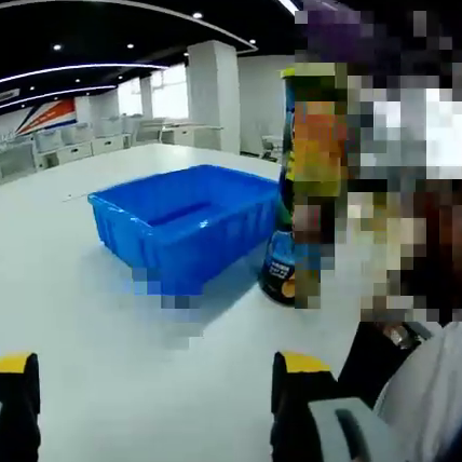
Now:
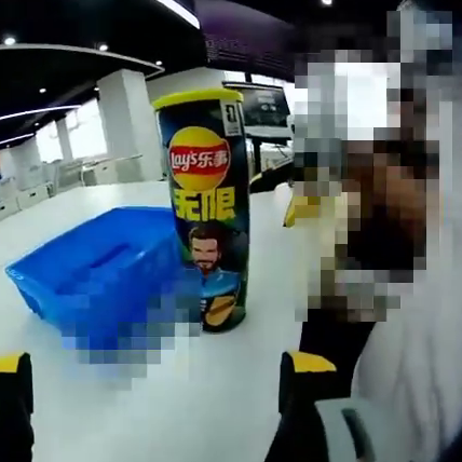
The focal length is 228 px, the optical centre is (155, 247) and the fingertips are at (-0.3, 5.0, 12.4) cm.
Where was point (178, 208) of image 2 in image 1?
[289, 171]
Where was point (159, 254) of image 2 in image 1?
[248, 216]
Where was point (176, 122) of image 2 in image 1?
[297, 93]
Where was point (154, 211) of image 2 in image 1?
[245, 176]
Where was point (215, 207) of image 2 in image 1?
[324, 178]
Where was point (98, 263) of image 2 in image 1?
[176, 215]
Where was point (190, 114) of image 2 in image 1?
[316, 88]
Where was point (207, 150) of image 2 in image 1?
[328, 124]
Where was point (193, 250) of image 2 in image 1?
[293, 215]
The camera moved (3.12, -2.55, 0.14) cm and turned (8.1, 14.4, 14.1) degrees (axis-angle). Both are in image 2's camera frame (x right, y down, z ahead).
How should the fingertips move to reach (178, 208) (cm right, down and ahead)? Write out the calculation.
In image 1: (289, 171)
Lens distortion: too large to triangulate
Estimated depth ≈ 17.6 cm
Right of the camera = (x - centre x) · depth / focal length = (178 - 155) · 17.6 / 228 = 1.8 cm
Down from the camera = (y - centre y) · depth / focal length = (208 - 247) · 17.6 / 228 = -3.0 cm
From the fingertips = (right, down, depth) - fingertips = (1.8, -3.0, 17.6) - (-0.3, 5.0, 12.4) = (2.1, -8.0, 5.2) cm
Is that point where the fingertips would close? no
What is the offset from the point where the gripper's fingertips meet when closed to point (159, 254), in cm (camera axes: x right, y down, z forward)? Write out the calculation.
In image 1: (248, 216)
Lens distortion: too large to triangulate
Estimated depth ≈ 25.4 cm
Right of the camera = (x - centre x) · depth / focal length = (159 - 155) · 25.4 / 228 = 0.4 cm
Down from the camera = (y - centre y) · depth / focal length = (254 - 247) · 25.4 / 228 = 0.8 cm
From the fingertips = (right, down, depth) - fingertips = (0.4, 0.8, 25.4) - (-0.3, 5.0, 12.4) = (0.7, -4.2, 13.0) cm
Is that point where the fingertips would close? no
